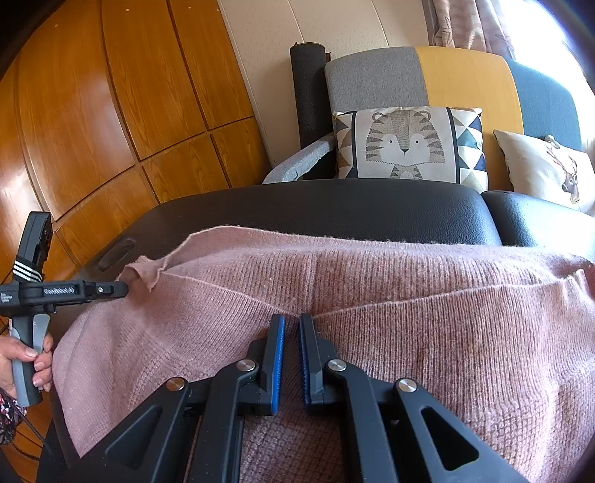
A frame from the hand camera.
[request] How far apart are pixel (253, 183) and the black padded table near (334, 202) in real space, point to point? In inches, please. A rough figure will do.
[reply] Somewhere around 41 in.
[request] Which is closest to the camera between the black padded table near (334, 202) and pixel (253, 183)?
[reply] The black padded table near (334, 202), by the look of it.
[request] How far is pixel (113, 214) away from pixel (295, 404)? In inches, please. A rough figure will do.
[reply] Approximately 33 in.
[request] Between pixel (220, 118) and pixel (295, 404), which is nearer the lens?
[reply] Going with pixel (295, 404).
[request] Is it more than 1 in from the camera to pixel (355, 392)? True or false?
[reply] True.
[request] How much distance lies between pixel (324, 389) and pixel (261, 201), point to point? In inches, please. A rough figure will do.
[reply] That's roughly 14 in.
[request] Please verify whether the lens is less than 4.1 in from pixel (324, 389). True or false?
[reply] True.
